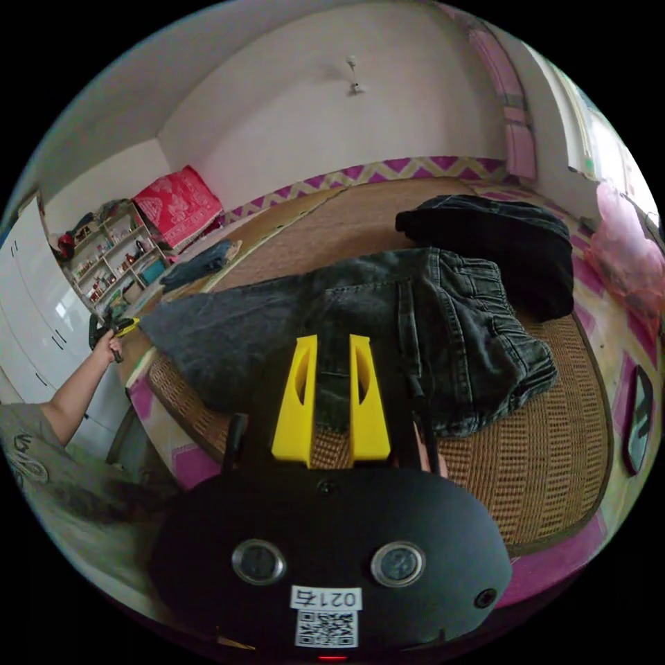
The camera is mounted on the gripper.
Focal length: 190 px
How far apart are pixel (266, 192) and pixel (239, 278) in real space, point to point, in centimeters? 204.0
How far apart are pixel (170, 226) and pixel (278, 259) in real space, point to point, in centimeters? 257.5
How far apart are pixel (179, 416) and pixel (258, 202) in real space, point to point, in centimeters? 266.5
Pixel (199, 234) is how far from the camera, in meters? 2.213
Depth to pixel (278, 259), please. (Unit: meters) 0.670
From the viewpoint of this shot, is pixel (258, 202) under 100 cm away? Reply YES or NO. NO
